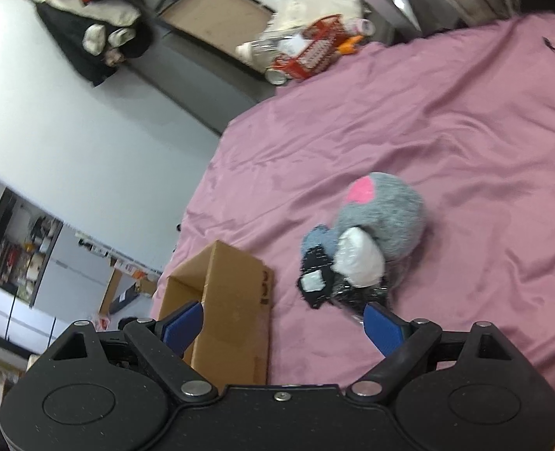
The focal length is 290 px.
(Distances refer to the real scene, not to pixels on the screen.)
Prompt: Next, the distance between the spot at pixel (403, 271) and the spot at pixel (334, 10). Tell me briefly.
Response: Roughly 0.801 meters.

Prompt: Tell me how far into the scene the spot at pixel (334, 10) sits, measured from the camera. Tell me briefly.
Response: Approximately 0.670 meters.

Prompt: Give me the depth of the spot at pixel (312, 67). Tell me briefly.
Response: I'd estimate 0.608 meters.

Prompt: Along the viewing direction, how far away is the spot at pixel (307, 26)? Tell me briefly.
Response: Close to 0.685 meters.

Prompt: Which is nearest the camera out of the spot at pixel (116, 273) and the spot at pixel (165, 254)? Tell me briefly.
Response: The spot at pixel (165, 254), I think.

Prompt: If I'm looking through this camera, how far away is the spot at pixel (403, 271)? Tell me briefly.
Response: Somewhere near 0.235 meters.

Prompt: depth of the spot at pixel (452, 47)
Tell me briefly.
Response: Roughly 0.334 meters.

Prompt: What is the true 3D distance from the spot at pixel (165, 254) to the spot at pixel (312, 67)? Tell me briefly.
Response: Straight line: 1.321 meters.

